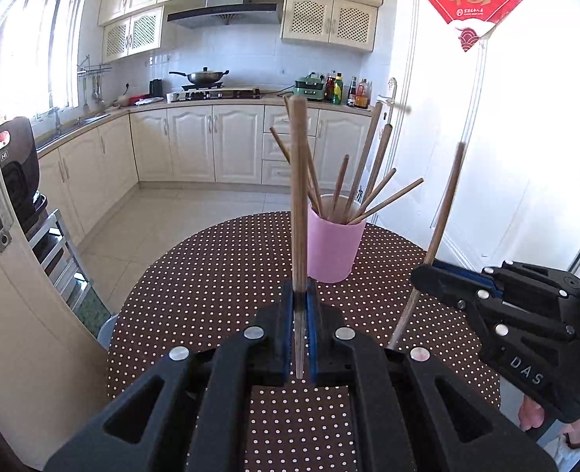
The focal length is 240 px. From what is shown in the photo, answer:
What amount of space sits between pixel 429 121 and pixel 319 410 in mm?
706

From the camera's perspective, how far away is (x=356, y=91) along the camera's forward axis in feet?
5.27

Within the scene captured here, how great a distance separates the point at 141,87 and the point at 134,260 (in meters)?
1.86

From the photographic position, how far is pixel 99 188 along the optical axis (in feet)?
4.45

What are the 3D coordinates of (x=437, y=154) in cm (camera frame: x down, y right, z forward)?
(-21.4, 39.0, 52.7)

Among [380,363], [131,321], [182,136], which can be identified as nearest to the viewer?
[380,363]

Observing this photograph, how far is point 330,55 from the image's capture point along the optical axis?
5.530 feet

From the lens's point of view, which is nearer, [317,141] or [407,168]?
[407,168]

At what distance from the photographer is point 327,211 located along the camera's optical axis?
1.047ft

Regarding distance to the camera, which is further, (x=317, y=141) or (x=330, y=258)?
(x=317, y=141)

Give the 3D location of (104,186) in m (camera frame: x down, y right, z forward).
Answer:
(-0.360, -1.421, 1.410)

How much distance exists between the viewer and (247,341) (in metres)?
0.07

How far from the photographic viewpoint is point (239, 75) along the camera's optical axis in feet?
5.97

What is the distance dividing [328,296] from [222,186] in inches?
71.80

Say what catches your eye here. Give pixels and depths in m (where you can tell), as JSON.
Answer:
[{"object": "pink cup", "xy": [332, 247], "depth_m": 0.313}, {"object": "wooden chopstick", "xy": [298, 188]}, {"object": "round polka-dot table", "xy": [204, 282], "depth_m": 0.336}]

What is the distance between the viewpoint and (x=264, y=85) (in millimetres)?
1887

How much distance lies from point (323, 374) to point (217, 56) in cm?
242.3

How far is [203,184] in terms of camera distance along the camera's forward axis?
77.24 inches
